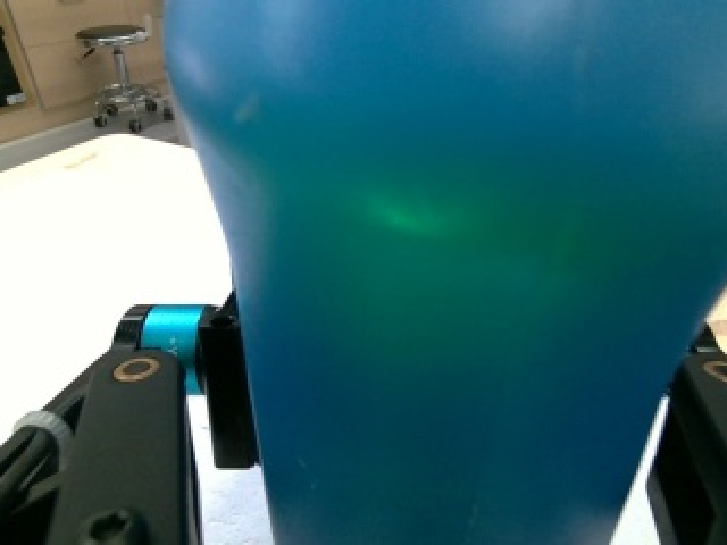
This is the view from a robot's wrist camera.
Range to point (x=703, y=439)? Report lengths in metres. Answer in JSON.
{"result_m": 0.062}
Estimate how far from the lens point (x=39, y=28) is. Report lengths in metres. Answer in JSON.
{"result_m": 2.173}
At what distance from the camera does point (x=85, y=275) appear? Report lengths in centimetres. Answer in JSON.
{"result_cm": 27.8}
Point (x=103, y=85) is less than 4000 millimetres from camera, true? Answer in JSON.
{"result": true}
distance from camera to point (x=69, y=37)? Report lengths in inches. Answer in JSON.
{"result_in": 90.0}
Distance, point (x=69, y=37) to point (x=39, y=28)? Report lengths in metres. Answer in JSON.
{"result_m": 0.132}
